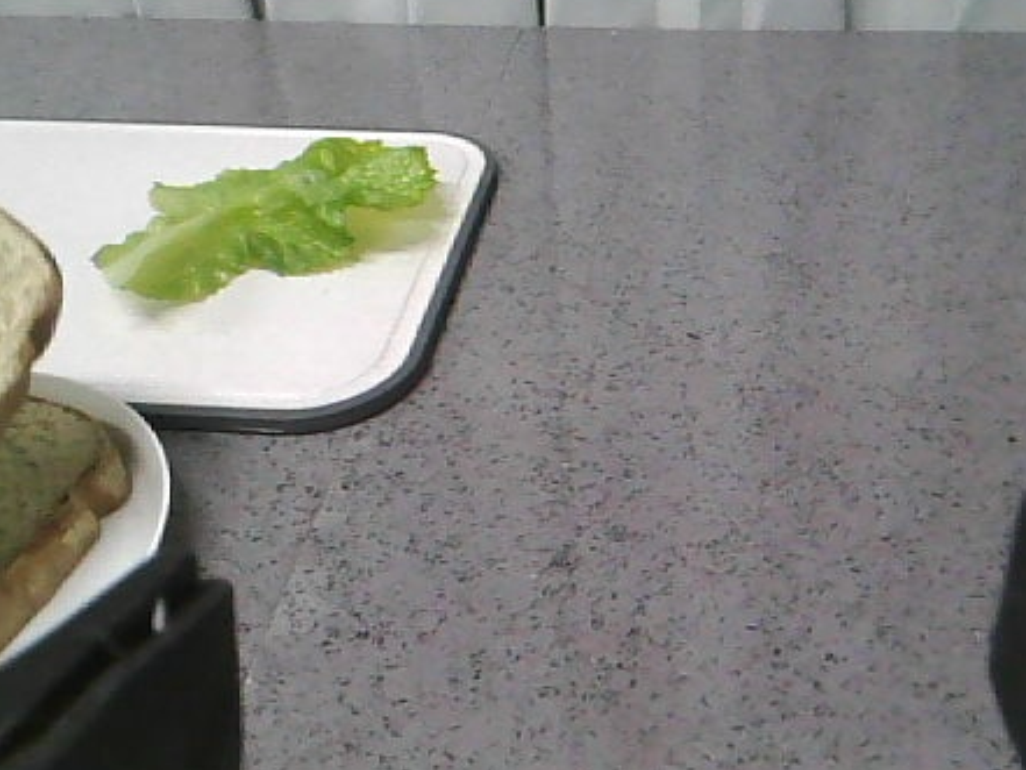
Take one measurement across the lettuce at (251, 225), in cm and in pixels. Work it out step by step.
Physical size ≈ 14.9 cm
Endpoints: (99, 267), (433, 175)
Apparent size = √((433 − 99)² + (267 − 175)²) = 346 px
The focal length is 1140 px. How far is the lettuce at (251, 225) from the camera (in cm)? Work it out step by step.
Distance from the camera = focal length × physical size ÷ apparent size = 1140 × 14.9 ÷ 346 = 49.1 cm
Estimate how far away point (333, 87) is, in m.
0.689
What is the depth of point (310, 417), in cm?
41.4
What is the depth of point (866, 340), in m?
0.460
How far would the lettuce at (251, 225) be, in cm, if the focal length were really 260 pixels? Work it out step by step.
Distance from the camera = focal length × physical size ÷ apparent size = 260 × 14.9 ÷ 346 = 11.2 cm
